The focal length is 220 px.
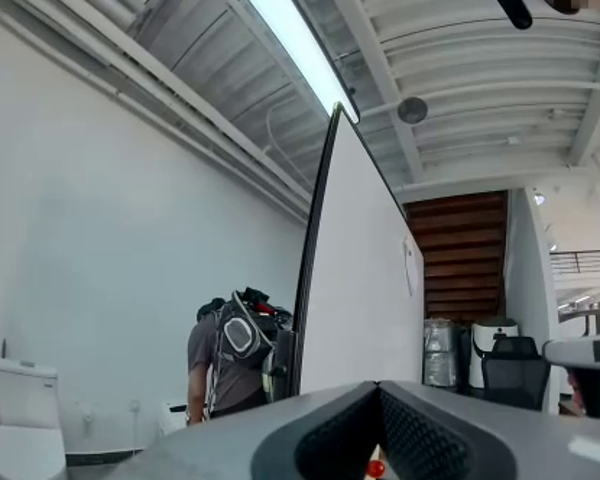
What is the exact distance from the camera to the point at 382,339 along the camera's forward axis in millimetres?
600

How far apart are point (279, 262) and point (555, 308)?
2998 mm

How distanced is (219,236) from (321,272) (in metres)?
2.117

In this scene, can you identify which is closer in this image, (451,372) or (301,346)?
(301,346)

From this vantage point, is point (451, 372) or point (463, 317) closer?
point (451, 372)

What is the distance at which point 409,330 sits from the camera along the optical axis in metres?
0.883

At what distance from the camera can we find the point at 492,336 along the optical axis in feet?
4.943

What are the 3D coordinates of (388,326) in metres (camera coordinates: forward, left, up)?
(0.658, -0.289, -0.294)

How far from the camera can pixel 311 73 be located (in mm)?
1242

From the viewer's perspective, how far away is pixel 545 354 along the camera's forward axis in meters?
0.099

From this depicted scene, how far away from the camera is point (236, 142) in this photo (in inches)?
79.52

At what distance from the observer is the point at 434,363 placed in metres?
1.957

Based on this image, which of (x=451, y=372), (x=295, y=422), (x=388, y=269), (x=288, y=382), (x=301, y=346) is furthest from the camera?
(x=451, y=372)

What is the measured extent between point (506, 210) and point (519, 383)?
6.240ft

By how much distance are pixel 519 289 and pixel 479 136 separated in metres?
1.701

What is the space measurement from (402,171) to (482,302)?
228.5 centimetres

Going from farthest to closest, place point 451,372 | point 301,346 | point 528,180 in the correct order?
point 451,372
point 528,180
point 301,346

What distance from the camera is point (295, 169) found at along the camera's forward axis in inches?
103.27

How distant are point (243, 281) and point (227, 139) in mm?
1431

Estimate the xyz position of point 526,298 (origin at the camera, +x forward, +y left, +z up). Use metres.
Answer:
(1.339, -2.202, -0.541)

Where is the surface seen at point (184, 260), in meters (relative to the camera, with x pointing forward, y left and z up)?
(2.020, 1.069, -0.170)

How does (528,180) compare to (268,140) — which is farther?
(268,140)

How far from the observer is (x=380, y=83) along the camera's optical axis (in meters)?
1.312
